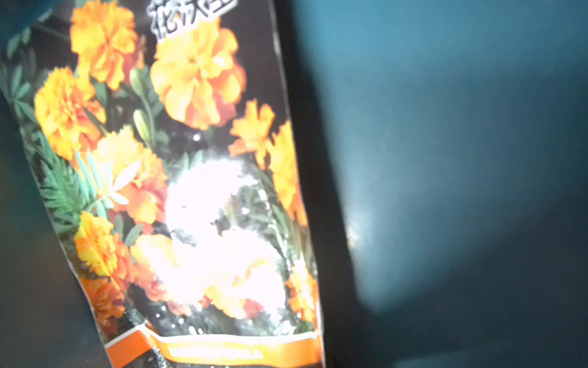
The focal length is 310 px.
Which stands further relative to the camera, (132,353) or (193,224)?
(132,353)

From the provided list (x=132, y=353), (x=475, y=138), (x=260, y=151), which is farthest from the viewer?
(x=132, y=353)

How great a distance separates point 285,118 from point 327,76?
0.043 ft

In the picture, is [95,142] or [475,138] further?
[95,142]

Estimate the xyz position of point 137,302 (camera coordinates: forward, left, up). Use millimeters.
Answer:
(117, 58, -41)

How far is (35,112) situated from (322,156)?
0.105 m

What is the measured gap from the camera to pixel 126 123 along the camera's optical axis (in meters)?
0.096

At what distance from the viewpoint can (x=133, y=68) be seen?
91 millimetres

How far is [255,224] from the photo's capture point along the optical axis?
0.085 meters

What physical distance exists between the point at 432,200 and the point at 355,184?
0.73 inches

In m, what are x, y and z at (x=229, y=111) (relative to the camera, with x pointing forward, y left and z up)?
(0.080, 0.016, 0.017)

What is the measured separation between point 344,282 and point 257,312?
0.029m

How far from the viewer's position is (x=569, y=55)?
0.049 m

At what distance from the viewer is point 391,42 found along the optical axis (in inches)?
2.40

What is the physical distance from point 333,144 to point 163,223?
5.9 centimetres

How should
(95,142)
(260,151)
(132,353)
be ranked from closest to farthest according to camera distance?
(260,151), (95,142), (132,353)

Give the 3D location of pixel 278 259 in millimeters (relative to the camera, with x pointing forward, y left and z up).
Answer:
(85, 4, -20)

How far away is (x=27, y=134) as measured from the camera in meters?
0.121

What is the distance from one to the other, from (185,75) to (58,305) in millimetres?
103

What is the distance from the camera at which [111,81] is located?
95mm

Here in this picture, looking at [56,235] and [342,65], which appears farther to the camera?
[56,235]

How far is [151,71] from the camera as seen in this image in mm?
88

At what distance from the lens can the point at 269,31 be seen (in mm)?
71
